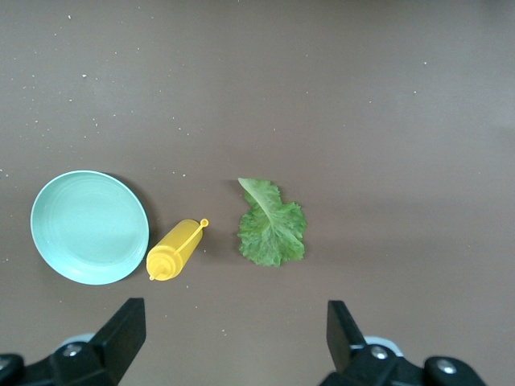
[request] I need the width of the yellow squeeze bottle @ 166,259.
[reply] ~4.4cm
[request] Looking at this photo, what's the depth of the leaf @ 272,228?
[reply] ~52.2cm
